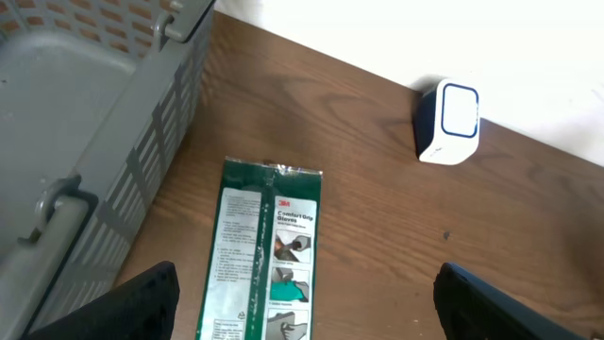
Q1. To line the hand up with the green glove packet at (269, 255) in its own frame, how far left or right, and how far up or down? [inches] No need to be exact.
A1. Left by 2 inches, then down by 8 inches.

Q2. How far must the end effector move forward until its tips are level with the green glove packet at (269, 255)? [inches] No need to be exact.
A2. Roughly 10 inches.

